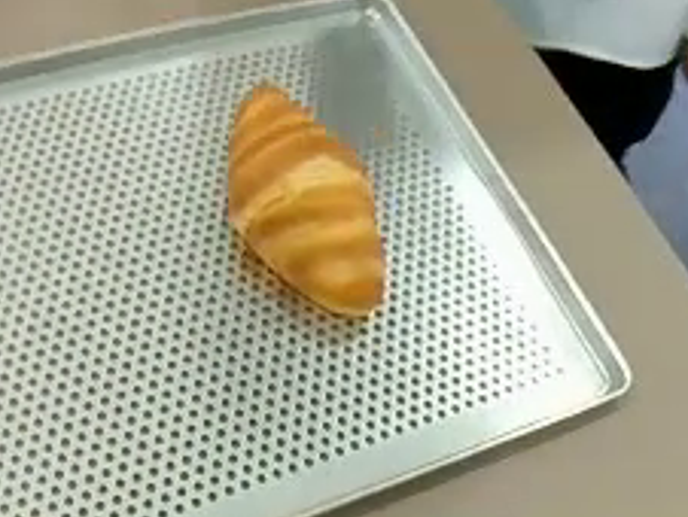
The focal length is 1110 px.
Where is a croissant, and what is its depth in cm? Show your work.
Location: (299, 196)
Edge pixels: (255, 262), (355, 155)
Apparent span = √((355 − 255)² + (262 − 155)²) = 146 px
Actual span ≈ 7.3 cm
Depth = focal length × actual span ÷ apparent span = 1110 × 7.3 ÷ 146 = 55.5 cm
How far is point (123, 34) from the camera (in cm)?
62.4
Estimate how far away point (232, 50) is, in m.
0.64
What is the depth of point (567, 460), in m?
0.55
